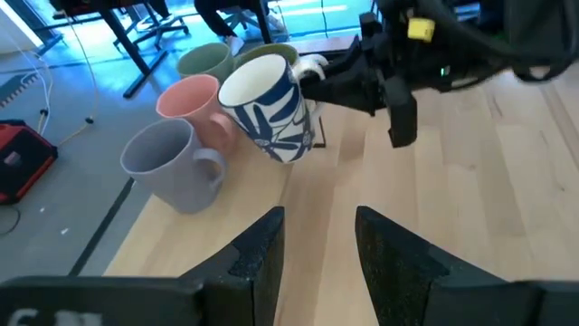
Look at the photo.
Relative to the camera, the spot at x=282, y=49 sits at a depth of 43.8 cm.
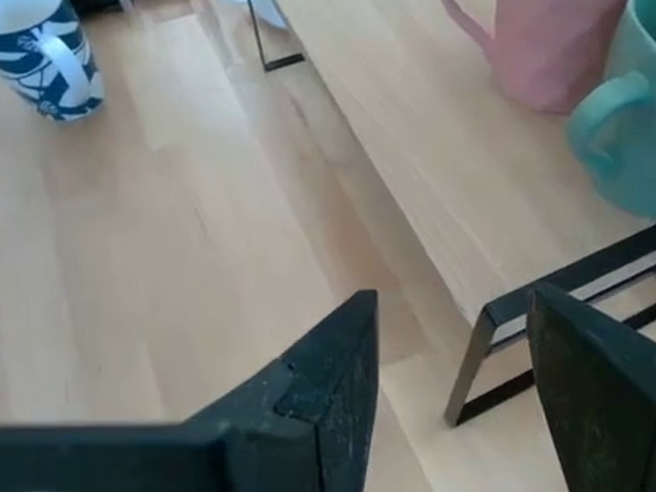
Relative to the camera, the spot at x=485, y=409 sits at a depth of 36.0 cm.
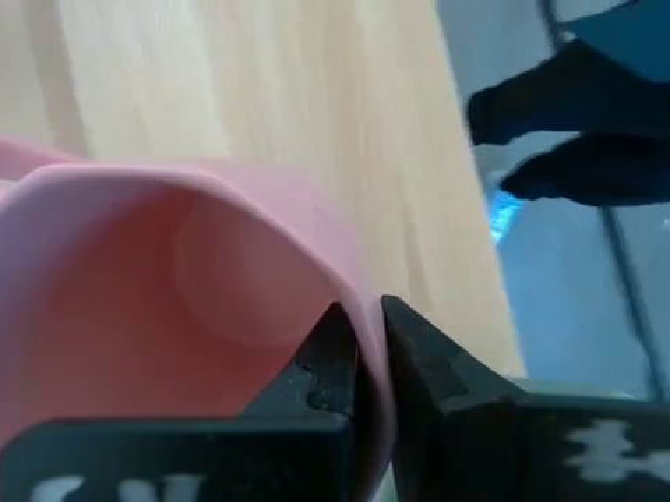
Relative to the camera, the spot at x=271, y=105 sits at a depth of 21.3 cm.
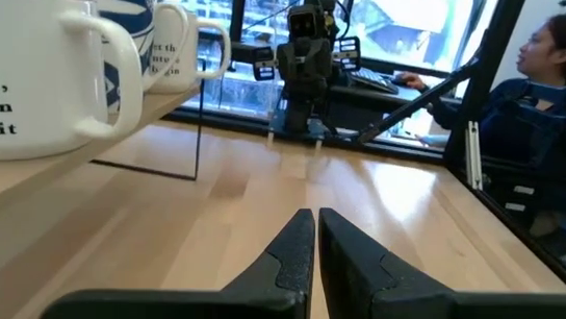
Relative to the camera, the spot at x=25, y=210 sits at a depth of 38.4 cm.
